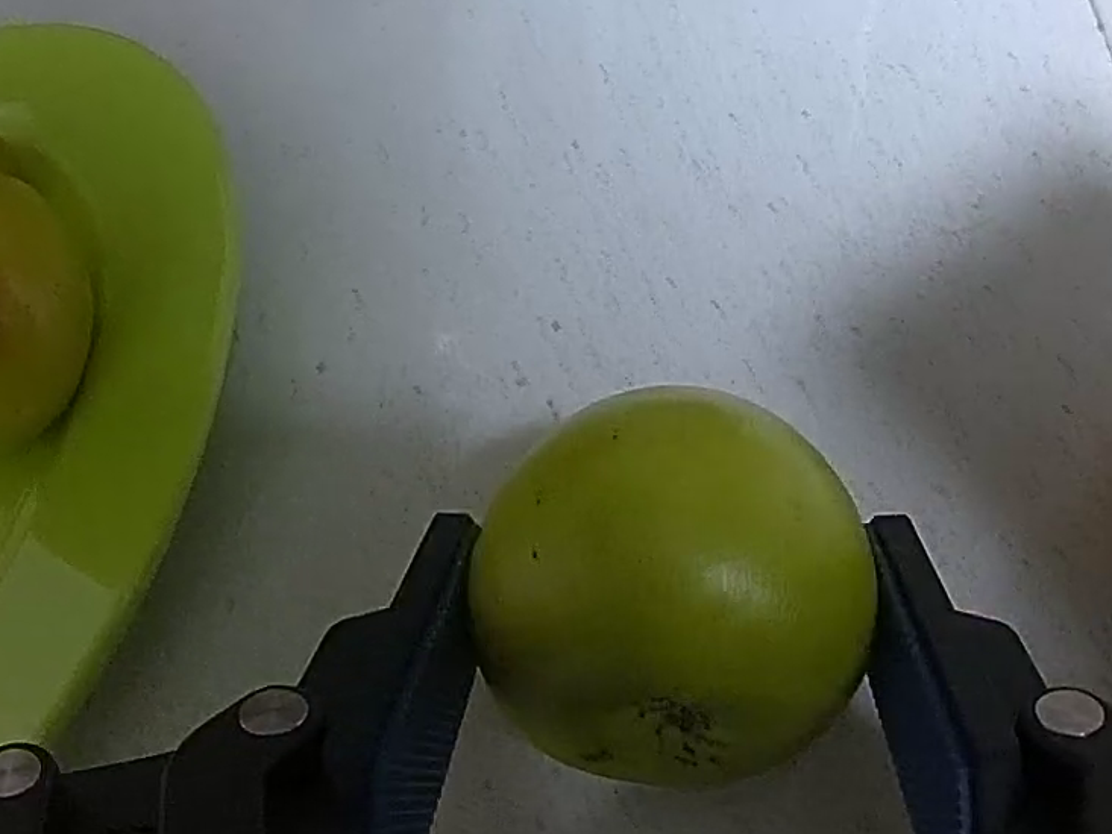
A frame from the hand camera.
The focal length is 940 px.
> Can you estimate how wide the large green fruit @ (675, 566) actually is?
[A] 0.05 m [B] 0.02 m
A
